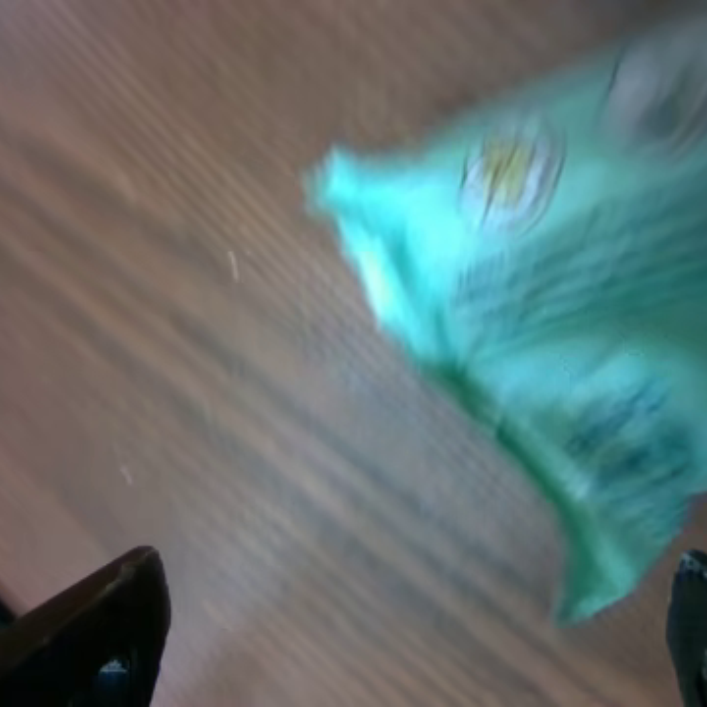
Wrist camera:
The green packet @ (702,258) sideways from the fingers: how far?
44 millimeters right
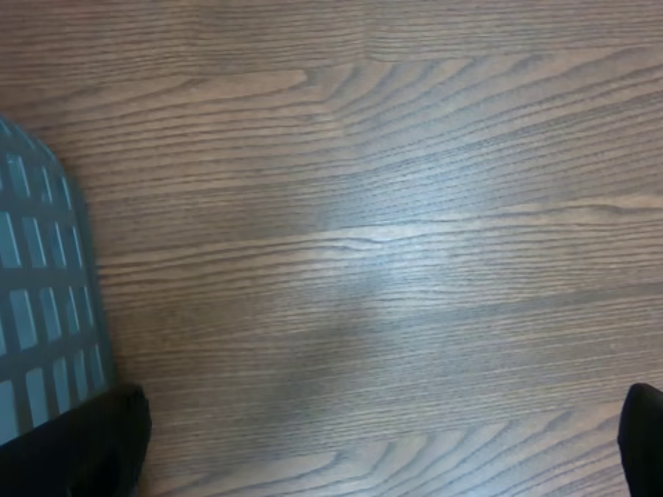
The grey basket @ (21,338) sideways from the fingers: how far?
158 millimeters left
